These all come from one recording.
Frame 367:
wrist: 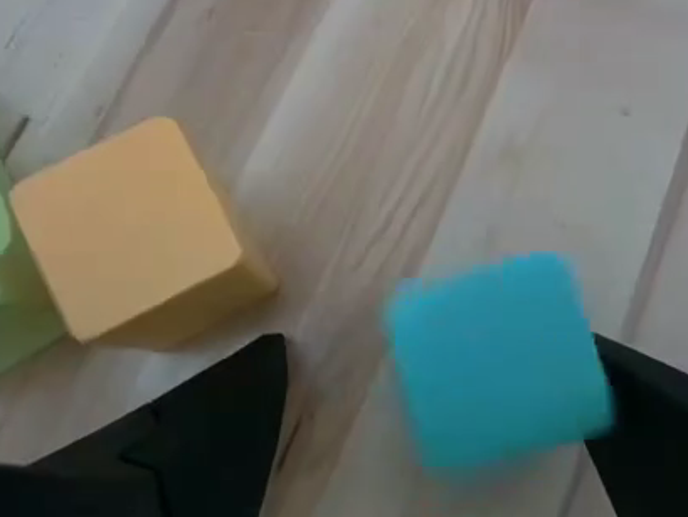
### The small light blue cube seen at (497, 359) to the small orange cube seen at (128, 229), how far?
0.058 m.

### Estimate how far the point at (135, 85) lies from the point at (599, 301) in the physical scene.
0.110 m.

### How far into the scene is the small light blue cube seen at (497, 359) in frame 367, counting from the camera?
0.077 m.

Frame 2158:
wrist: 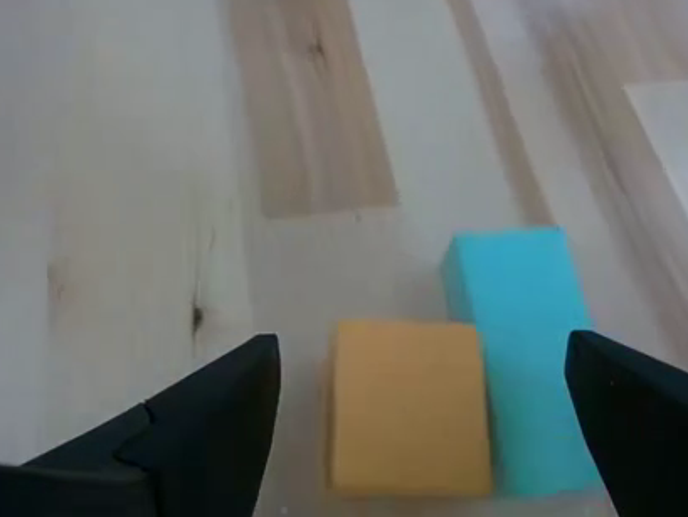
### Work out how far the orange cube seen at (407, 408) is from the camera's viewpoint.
0.097 m.

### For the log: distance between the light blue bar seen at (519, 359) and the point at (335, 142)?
0.080 m.

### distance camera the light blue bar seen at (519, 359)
0.115 m.

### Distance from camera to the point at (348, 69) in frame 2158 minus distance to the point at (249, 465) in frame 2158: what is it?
0.082 m.

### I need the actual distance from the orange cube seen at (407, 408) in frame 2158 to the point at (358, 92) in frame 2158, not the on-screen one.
0.105 m.

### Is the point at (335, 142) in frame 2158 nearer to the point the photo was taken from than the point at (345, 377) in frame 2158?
No.

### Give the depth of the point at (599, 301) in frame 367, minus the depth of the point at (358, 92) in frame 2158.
-0.059 m.

